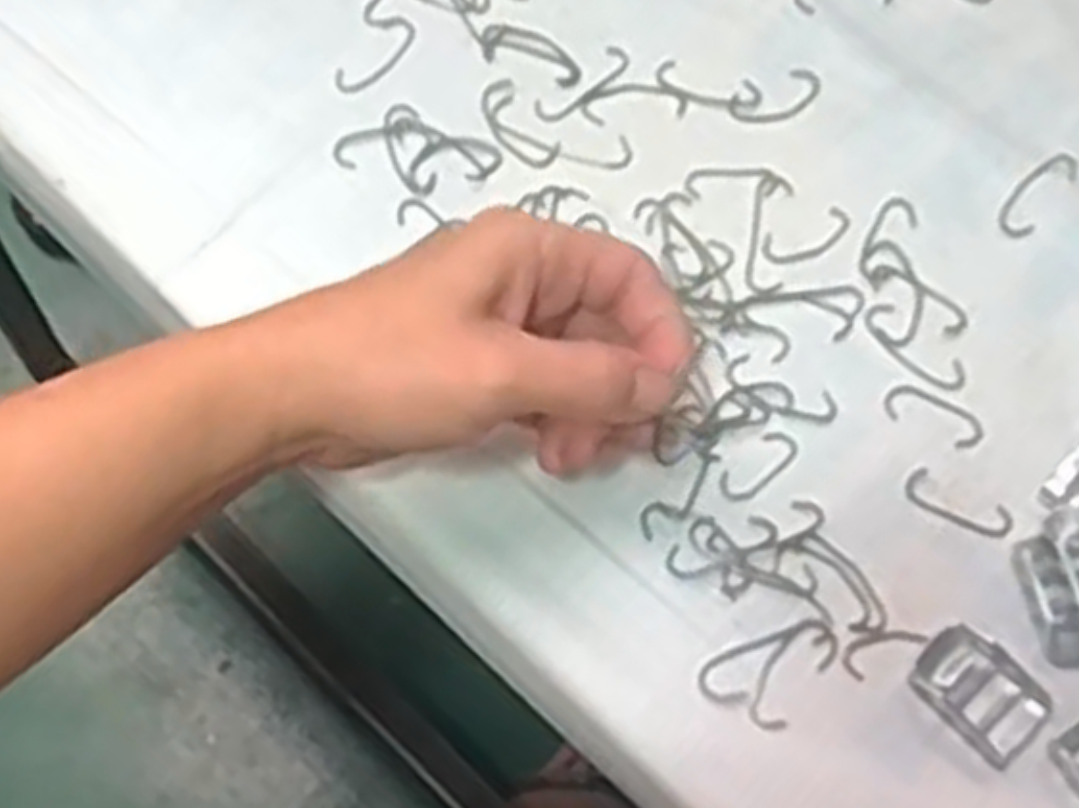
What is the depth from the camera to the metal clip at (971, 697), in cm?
43.4
